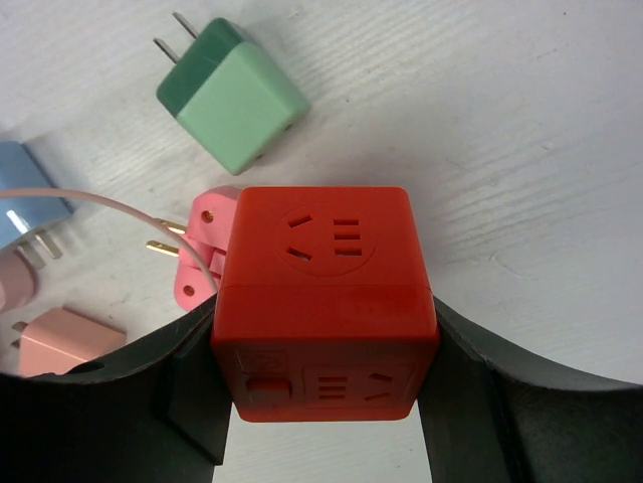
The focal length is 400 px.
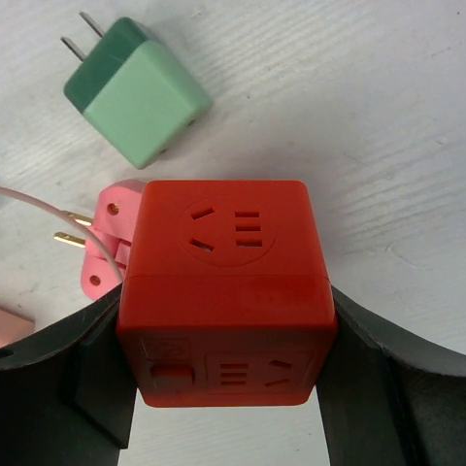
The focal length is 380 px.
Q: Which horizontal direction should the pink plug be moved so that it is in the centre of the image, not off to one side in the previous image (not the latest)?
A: right
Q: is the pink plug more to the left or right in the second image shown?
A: left
